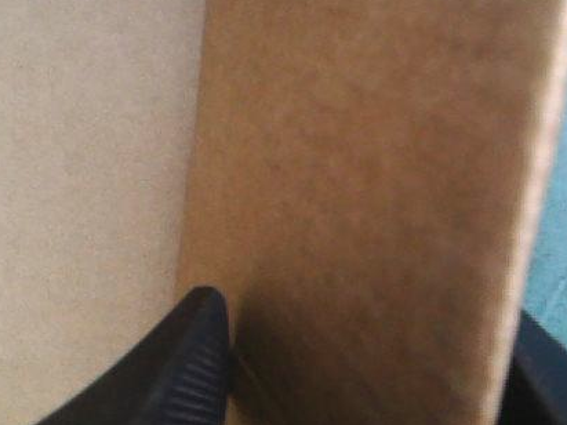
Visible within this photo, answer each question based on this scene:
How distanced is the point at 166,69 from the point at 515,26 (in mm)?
120

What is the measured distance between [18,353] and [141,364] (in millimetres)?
116

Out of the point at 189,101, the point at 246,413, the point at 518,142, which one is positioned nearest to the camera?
the point at 518,142

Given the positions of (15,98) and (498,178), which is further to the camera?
(15,98)

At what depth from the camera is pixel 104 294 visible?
18.9 cm

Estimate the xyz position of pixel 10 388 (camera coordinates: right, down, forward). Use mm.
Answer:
(-74, 47, 199)

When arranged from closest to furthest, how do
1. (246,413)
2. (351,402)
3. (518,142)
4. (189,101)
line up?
1. (518,142)
2. (351,402)
3. (246,413)
4. (189,101)

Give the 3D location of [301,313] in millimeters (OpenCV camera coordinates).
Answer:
(3, 16, 110)

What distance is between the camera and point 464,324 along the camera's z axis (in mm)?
75

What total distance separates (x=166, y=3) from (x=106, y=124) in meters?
0.034

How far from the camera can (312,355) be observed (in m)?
0.107

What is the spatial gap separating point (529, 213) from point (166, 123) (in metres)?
0.123

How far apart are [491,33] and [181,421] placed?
6.4cm

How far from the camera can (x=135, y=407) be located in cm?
8.4

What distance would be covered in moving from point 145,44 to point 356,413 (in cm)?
11.2

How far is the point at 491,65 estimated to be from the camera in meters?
0.069

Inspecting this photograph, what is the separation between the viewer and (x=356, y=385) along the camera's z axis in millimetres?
96

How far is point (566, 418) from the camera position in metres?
0.078

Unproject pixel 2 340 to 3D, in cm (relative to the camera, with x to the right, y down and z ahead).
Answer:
(-7.5, 3.4, 19.6)

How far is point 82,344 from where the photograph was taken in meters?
0.193

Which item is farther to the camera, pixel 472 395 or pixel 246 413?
pixel 246 413

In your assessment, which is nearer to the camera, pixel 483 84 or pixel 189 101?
pixel 483 84

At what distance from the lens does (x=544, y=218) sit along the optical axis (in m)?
0.168
